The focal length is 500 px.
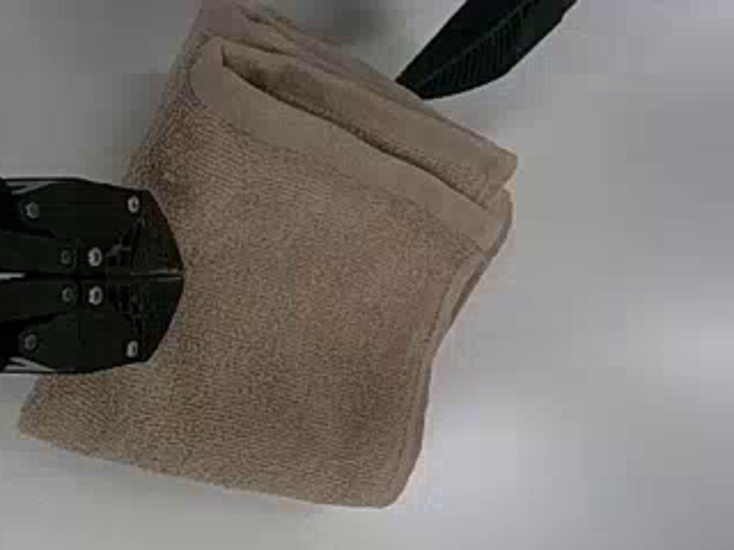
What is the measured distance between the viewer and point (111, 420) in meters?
0.19

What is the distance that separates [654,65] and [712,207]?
132mm

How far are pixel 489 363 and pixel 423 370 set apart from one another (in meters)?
0.09

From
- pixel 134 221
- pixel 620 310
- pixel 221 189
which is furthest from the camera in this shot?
pixel 620 310

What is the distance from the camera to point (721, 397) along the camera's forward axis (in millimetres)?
456

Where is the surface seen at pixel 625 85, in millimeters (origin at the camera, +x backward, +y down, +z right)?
(-346, -130, 177)

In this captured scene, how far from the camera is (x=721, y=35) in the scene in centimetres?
38.6

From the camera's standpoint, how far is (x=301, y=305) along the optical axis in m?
0.23

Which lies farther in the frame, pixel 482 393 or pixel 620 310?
pixel 620 310

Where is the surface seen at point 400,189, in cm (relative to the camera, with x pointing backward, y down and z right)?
(-22.7, -3.9, 1.5)

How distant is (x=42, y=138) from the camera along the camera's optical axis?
196mm

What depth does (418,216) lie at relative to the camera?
0.24 metres

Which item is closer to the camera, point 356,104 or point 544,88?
point 356,104

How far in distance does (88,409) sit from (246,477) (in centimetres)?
7.2

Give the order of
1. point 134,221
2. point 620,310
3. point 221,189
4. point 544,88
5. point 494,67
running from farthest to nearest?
point 620,310
point 544,88
point 494,67
point 221,189
point 134,221

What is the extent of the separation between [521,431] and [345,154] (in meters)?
0.24

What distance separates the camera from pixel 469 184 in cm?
24.4

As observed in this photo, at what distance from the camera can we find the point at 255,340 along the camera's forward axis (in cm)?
21.7

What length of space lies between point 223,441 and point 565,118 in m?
0.28

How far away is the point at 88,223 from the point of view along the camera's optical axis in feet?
0.48

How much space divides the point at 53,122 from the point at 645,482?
48.5 cm

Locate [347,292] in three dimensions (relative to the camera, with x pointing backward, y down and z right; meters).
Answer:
(-0.239, 0.008, -0.010)
